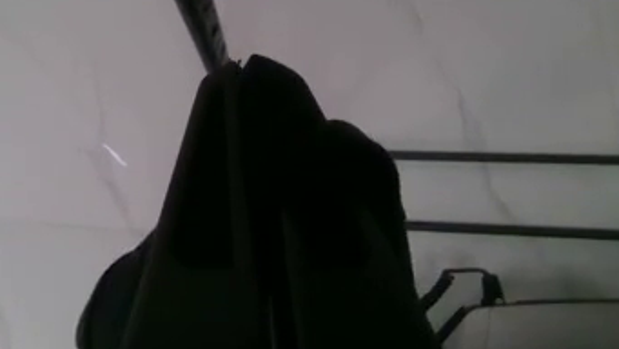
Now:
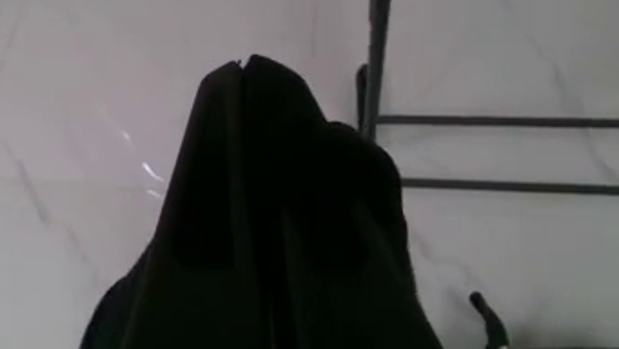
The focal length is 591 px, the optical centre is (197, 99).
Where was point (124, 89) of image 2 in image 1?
[32, 117]
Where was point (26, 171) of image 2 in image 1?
out of view
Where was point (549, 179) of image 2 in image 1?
[443, 215]
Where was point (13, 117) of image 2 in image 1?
out of view
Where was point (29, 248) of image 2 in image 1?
out of view
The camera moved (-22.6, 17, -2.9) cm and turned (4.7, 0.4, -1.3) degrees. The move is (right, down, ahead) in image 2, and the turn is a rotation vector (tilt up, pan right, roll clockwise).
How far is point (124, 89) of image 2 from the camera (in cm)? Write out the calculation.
In image 1: (32, 117)
Lens distortion: small
Corrected for the turn = (32, 117) rotated by (-4.7, -0.4, 1.3) degrees = (26, 162)
Disparity in x = 26 - 124 = -98 px
Pixels from centre = 26 - 197 = -171 px
Depth = (focal length * move right - pixels from centre * move ahead) / disparity = (591 * (-22.6) - (-171) * (-2.9)) / (-98) = (-13356.6 - 495.9) / (-98) = -13852.5 / (-98) = 141.4 cm
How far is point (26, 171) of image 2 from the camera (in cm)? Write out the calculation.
In image 1: out of view, so can't triangulate
Estimated depth: about 134.1 cm
